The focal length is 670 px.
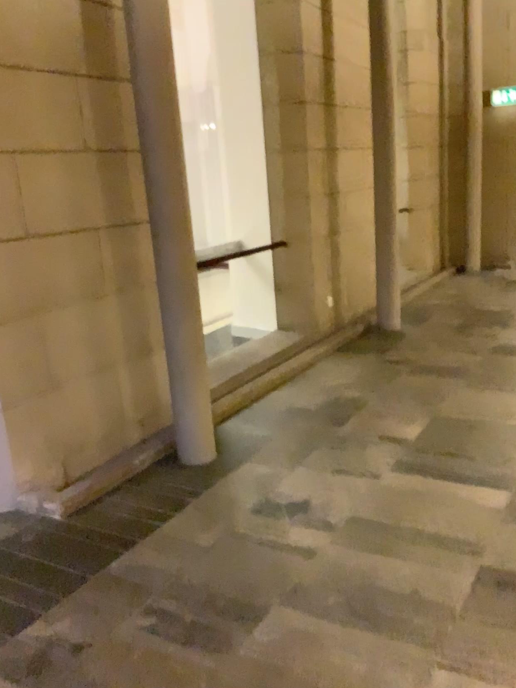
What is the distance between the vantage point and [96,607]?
2.47 metres

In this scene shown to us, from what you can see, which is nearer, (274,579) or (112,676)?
(112,676)

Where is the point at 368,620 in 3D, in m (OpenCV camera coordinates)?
(0.38, 0.96, 2.32)

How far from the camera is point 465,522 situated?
9.51ft

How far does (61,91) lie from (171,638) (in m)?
2.68

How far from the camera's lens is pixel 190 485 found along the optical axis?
3.48 metres

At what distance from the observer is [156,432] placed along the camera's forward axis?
162 inches

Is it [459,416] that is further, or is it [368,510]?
[459,416]

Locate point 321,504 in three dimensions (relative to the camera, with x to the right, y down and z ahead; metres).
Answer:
(0.30, 0.76, 3.17)

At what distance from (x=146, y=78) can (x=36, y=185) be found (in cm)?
76

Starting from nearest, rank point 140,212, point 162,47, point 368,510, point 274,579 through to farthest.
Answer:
1. point 274,579
2. point 368,510
3. point 162,47
4. point 140,212

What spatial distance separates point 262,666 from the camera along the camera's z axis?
83.6 inches

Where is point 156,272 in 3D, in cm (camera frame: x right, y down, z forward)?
(-53, -37, 352)

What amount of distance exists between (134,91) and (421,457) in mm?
2604

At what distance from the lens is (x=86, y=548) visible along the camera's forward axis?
2905 millimetres

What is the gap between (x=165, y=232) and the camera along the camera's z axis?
135 inches

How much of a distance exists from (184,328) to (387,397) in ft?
5.69

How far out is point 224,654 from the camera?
7.18 ft

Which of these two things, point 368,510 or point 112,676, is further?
point 368,510

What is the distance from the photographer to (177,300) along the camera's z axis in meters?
3.49

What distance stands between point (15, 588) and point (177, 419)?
50.1 inches

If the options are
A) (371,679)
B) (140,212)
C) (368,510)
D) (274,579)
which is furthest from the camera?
(140,212)

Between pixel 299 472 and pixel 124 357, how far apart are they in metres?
1.26
